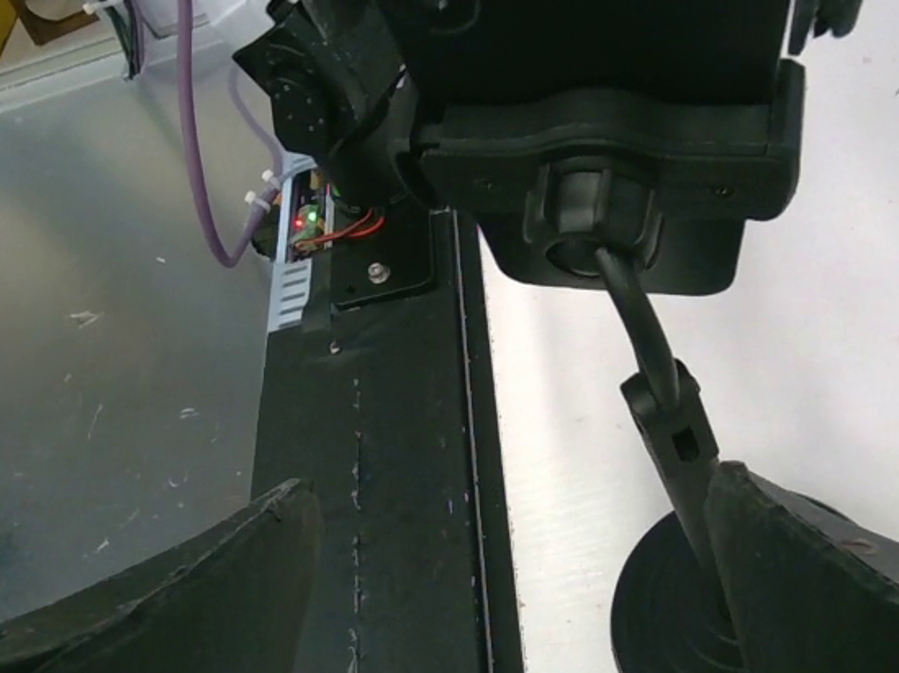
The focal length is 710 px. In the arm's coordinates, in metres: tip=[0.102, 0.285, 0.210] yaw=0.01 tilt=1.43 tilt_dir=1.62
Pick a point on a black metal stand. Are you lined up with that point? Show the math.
Black metal stand: at (680, 663)
Where the gripper would land if lowered straight down: (614, 656)
Error right in the image ≈ 0.028 m
Error up in the image ≈ -0.005 m
Image right, in the arm's axes = (cos(yaw), sin(yaw)) = (cos(0.01), sin(0.01)) = (1.000, 0.010)
Image up, in the arm's axes = (-sin(yaw), cos(yaw)) = (-0.010, 1.000)
Move = error right × image right + error up × image up = 0.028 × (1.000, 0.010) + (-0.005) × (-0.010, 1.000) = (0.028, -0.005) m
Target = tip + move = (0.102, 0.285) + (0.028, -0.005) = (0.130, 0.280) m
Length of the move = √(0.028² + (-0.005)²) = 0.028 m
Lined up (within 0.02 m)? 0.028 ≥ 0.02, so no
